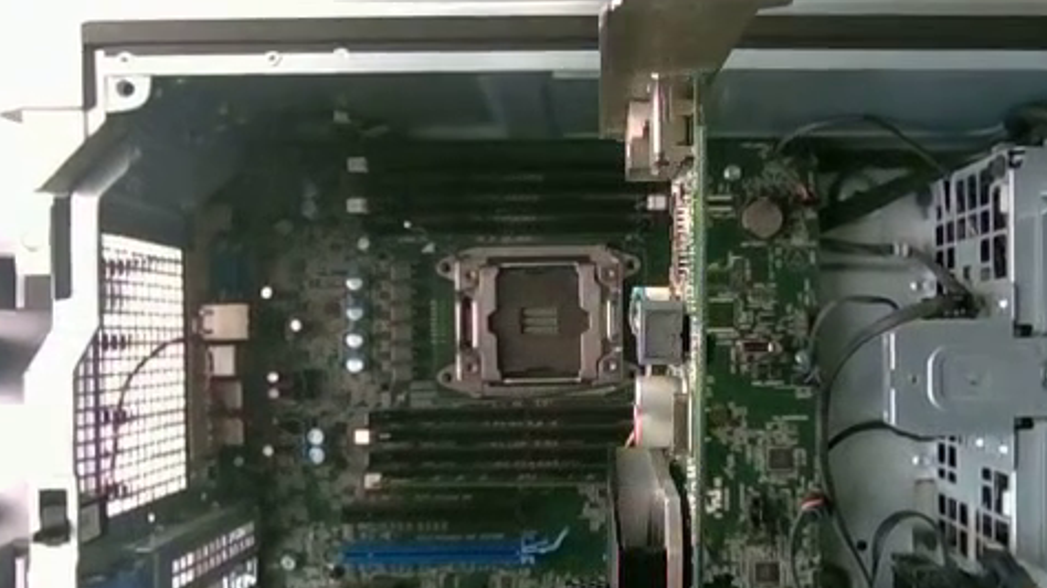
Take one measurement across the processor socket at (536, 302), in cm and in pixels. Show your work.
True size ~ 7.4 cm
Endpoints: (536, 246), (536, 392)
Apparent size = 392 - 246 = 146 px
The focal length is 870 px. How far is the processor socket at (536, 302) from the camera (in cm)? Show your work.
Depth = focal length * true size / apparent size = 870 * 7.4 / 146 = 44.1 cm
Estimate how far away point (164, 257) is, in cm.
38.8
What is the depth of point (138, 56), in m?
0.292
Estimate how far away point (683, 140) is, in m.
0.144
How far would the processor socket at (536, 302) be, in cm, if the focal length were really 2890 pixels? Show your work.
Depth = focal length * true size / apparent size = 2890 * 7.4 / 146 = 146.5 cm
